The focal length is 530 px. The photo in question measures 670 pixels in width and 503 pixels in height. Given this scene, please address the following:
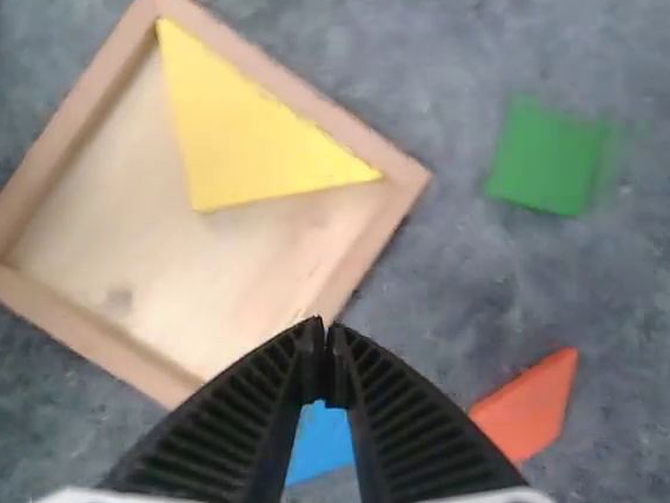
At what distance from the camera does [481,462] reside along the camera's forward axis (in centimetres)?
8.4

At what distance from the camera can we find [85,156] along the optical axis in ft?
0.648

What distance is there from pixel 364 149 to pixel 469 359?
90mm

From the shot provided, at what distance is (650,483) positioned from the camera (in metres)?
0.205

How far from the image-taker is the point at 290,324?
201mm

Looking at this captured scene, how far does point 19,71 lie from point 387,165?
137 mm

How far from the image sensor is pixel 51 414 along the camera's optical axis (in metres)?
0.202

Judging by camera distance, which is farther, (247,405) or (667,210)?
(667,210)

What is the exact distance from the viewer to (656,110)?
0.201 meters

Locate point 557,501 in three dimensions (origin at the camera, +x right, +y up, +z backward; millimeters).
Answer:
(87, -98, -205)

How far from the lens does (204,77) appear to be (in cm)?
19.0

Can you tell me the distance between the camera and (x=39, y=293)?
0.195 meters

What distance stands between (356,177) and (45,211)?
11.3cm

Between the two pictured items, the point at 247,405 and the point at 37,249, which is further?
the point at 37,249

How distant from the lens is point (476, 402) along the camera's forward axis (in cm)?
20.4

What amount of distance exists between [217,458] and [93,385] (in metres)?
0.137

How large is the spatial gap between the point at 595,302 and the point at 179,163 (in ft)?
0.548

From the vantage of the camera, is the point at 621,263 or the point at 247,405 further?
the point at 621,263

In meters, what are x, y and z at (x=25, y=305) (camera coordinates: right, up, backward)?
(-0.108, -0.019, -0.193)

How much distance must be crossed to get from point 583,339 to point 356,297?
0.298 ft

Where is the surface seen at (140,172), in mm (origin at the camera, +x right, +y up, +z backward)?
(-71, 29, -198)
